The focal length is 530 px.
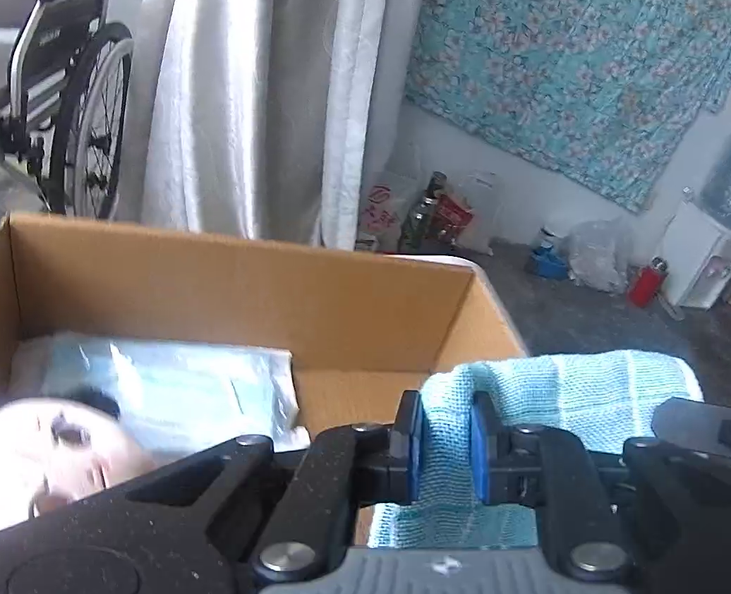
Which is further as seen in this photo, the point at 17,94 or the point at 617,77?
the point at 617,77

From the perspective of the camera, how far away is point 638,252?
1.924 metres

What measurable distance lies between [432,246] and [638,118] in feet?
2.845

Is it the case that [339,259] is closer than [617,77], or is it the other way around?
[339,259]

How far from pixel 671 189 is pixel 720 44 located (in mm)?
619

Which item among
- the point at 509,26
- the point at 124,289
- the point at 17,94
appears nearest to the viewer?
the point at 124,289

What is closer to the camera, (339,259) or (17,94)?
(339,259)

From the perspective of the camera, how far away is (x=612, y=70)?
1.455 meters

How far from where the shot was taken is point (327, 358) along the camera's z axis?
0.459 meters

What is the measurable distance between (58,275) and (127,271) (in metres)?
0.061

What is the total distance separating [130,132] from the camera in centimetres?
108.1

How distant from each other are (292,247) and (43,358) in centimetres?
22.3

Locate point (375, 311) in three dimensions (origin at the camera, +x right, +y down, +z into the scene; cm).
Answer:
(0.8, 1.2, 44.3)

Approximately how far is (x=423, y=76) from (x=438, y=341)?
3.789 ft

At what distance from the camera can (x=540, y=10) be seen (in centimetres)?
131.6

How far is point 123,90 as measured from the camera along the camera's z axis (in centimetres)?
106.9

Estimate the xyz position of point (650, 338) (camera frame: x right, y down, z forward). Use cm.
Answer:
(97.4, 15.1, 161.8)

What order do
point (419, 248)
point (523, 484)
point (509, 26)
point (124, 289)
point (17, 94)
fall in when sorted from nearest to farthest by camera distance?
point (523, 484), point (124, 289), point (17, 94), point (509, 26), point (419, 248)

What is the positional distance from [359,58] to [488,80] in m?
0.821

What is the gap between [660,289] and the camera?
74.81 inches

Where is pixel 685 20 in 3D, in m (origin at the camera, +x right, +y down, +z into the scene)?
(1.046, -0.944, 1.347)

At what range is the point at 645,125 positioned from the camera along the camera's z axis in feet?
5.253

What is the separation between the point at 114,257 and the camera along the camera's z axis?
1.199 feet
